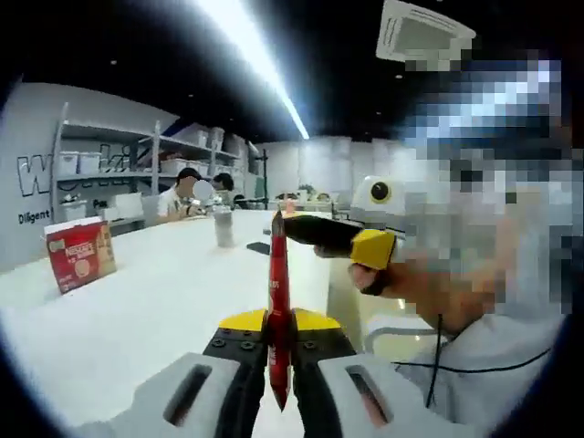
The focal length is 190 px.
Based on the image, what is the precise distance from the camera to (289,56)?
1786mm

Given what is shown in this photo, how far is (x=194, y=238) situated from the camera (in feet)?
2.587

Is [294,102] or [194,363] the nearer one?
[194,363]

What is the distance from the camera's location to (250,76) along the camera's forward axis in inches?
88.82

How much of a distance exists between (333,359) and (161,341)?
0.966ft

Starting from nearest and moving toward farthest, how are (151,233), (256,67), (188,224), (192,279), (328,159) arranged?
(192,279) < (151,233) < (188,224) < (256,67) < (328,159)

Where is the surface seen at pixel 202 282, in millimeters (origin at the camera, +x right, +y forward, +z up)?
(-206, 428, -151)

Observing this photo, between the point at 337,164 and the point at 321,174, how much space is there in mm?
503

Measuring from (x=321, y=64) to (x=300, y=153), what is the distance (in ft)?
10.081

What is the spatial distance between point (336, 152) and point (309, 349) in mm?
5241

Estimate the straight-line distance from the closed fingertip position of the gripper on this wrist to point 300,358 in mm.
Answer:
63

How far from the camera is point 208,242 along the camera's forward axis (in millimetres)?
749

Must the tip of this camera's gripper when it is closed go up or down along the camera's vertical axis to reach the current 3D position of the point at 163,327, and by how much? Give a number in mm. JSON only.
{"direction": "down", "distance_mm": 131}

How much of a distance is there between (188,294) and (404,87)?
3.209 m

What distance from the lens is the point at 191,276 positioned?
1.461 feet

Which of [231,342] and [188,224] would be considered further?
[188,224]

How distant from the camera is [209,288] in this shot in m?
0.402

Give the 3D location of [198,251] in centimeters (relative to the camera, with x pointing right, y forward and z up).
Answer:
(-31.2, 63.8, -10.8)

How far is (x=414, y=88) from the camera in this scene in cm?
179.7

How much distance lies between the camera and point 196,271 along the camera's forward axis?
0.483m

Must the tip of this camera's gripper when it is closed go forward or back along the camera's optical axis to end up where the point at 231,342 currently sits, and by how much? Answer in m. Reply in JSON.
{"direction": "back", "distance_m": 0.055}

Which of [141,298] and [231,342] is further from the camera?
[141,298]

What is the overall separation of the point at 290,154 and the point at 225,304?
502.9cm

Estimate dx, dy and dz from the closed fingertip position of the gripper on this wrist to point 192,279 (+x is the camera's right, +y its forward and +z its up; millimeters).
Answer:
(-233, 307, -97)

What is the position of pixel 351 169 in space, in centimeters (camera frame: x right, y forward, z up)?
(175.0, 474.9, 137.1)

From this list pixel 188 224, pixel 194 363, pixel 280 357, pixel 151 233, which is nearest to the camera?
pixel 194 363

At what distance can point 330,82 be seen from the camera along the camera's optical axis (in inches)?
90.39
